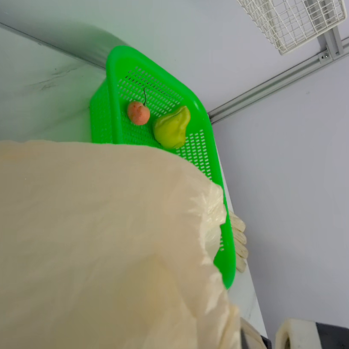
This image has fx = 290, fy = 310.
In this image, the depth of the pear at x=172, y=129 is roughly 23.3 inches.
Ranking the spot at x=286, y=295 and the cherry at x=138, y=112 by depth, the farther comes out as the spot at x=286, y=295.
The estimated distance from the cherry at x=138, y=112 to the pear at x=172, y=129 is 2.9 inches.
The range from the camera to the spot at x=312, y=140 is 29.1 inches.
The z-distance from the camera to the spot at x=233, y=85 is 31.1 inches.
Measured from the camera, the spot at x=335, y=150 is 27.7 inches away.
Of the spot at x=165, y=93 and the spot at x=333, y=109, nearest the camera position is the spot at x=165, y=93.
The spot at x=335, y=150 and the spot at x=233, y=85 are 12.7 inches apart.
